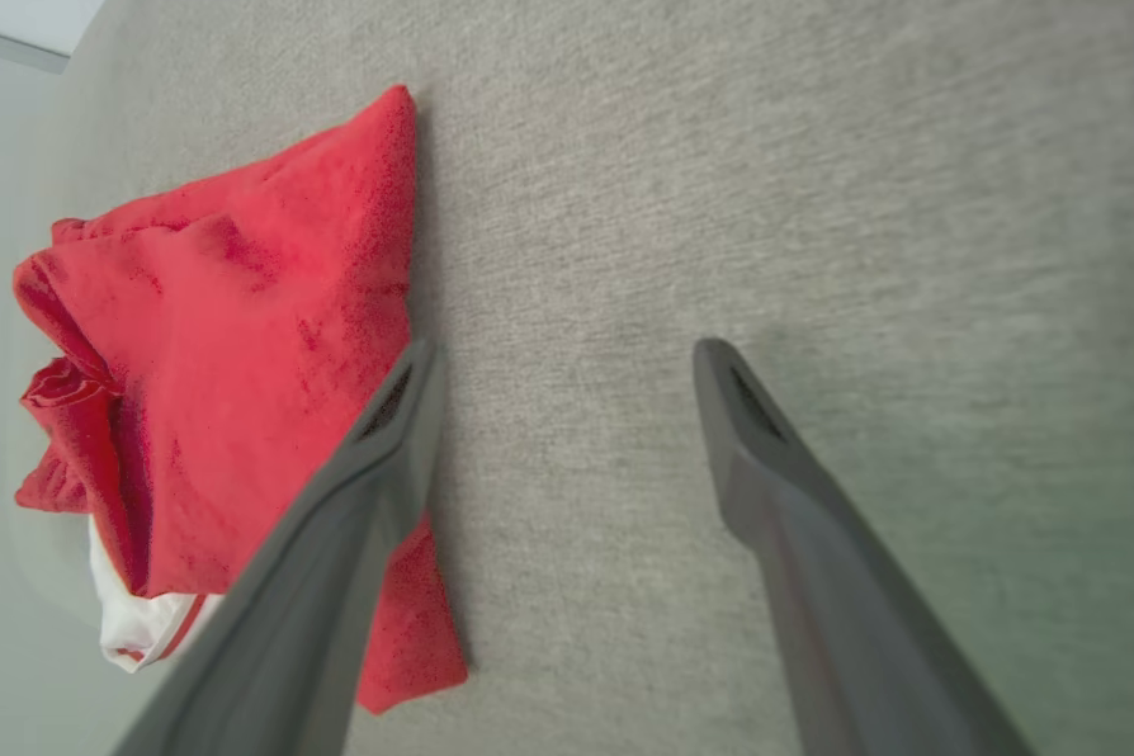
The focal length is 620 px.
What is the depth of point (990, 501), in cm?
9.2
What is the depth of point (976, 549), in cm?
9.3
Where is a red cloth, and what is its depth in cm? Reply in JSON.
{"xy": [217, 298], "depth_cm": 18.1}
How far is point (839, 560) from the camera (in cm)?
7.0
